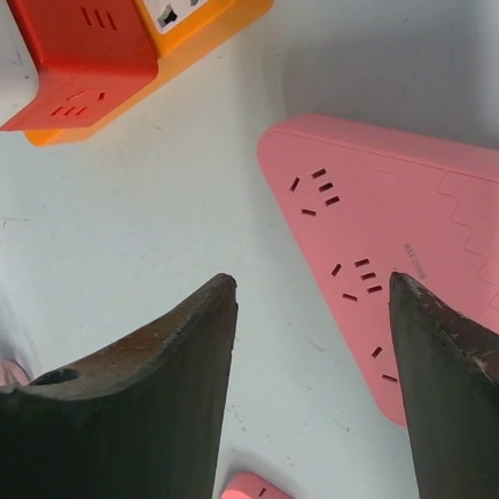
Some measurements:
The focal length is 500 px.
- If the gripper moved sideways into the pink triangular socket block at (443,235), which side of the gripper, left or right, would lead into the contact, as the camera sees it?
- Right
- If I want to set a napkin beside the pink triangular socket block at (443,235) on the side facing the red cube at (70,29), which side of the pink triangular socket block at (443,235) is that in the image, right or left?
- Left
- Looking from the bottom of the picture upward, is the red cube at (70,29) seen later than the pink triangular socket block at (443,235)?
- Yes
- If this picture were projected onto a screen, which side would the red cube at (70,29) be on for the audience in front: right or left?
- Left
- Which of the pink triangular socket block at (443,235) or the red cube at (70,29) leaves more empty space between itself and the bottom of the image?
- The red cube
